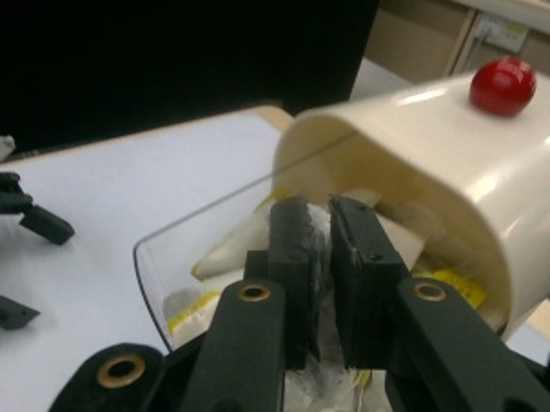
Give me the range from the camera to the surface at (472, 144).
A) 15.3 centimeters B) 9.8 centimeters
A)
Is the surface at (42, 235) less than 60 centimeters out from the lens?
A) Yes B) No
A)
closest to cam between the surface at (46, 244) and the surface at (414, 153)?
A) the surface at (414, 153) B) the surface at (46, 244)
A)
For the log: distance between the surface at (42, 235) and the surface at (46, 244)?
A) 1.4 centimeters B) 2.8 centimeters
A)
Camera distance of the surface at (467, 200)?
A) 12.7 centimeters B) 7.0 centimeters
A)
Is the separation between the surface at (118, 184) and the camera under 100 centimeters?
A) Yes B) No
A)
